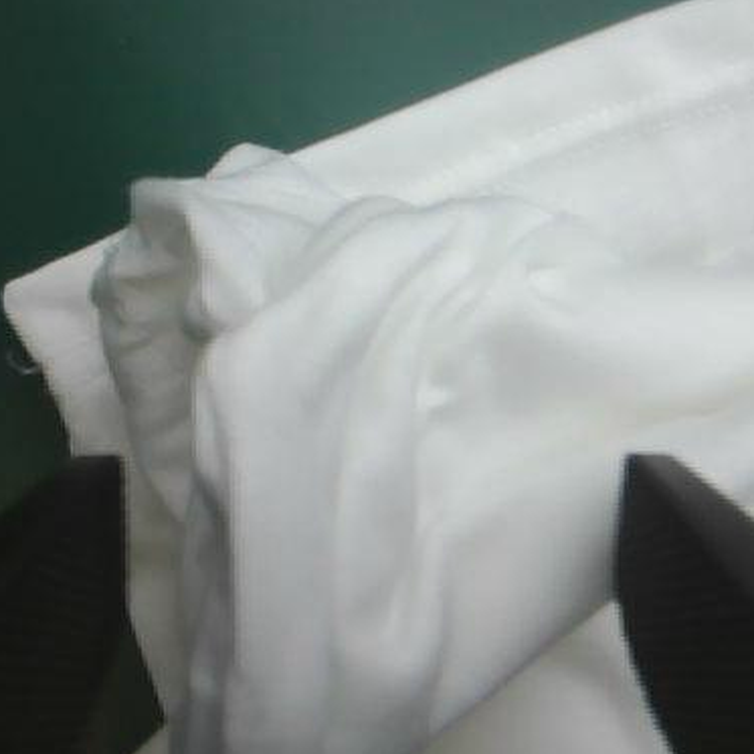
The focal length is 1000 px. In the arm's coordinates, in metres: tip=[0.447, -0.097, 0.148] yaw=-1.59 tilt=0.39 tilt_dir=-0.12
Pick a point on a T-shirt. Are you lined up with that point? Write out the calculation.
T-shirt: pixel (704, 233)
Where the gripper would land: (364, 438)
Offset right in the image ≈ 0.065 m
Offset up in the image ≈ 0.037 m
Image right, in the arm's axes = (cos(yaw), sin(yaw)) = (cos(-1.59), sin(-1.59)) = (-0.019, -1.000)
Image up, in the arm's axes = (-sin(yaw), cos(yaw)) = (1.000, -0.019)
Move = offset right × image right + offset up × image up = 0.065 × (-0.019, -1.000) + 0.037 × (1.000, -0.019) = (0.036, -0.066) m
Goal = tip + move = (0.447, -0.097) + (0.036, -0.066) = (0.483, -0.163) m
Distance to move = √(0.036² + (-0.066)²) = 0.075 m
Lined up (within 0.02 m)? 0.075 ≥ 0.02, so no
